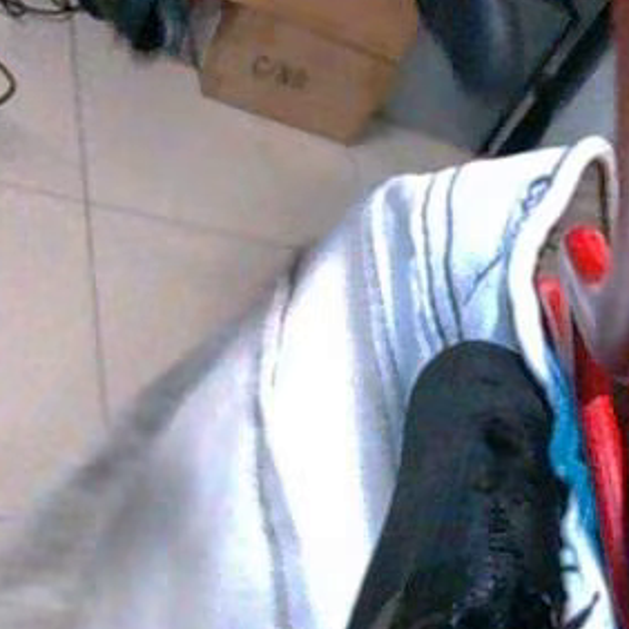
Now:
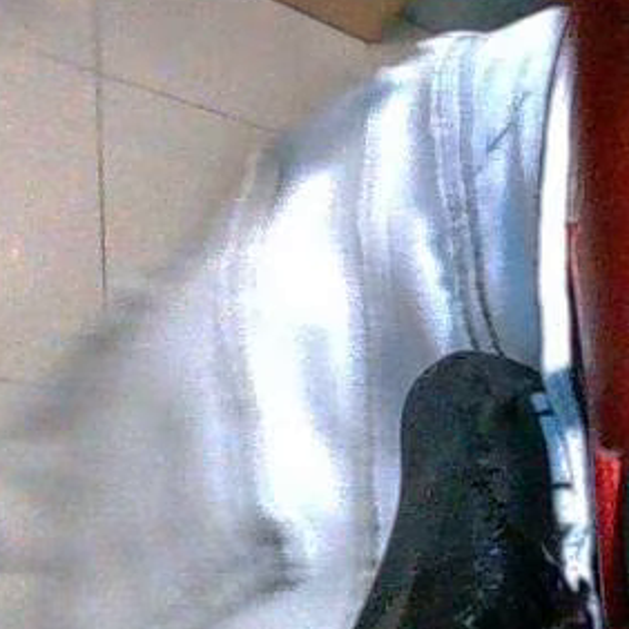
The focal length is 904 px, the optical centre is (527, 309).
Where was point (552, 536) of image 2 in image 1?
on the gripper
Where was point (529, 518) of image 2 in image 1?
on the gripper
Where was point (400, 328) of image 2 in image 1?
hidden
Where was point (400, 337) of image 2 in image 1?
hidden
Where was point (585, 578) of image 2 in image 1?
on the gripper
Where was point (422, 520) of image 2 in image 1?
on the gripper
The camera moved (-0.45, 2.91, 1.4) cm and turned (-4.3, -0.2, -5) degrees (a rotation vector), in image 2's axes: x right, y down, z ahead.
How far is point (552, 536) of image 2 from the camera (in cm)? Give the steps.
Same point in image 1: it moves with the camera, so can't triangulate
Estimated depth ≈ 6.7 cm
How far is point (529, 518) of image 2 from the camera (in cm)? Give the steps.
Same point in image 1: it moves with the camera, so can't triangulate
Estimated depth ≈ 6.7 cm
